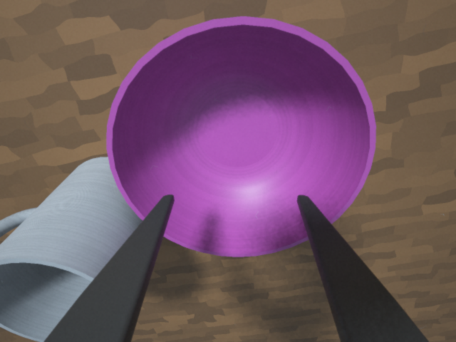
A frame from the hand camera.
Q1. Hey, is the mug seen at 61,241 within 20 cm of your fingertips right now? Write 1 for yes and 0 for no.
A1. 1

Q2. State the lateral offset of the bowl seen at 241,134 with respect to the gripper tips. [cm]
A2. 0.4 cm to the right, roughly.

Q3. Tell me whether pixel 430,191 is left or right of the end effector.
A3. For pixel 430,191, it's right.

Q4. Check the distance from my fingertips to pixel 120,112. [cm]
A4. About 7.3 cm.

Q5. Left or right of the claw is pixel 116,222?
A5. Left, as far as I can tell.

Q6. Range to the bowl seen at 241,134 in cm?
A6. 19.0 cm from the camera.

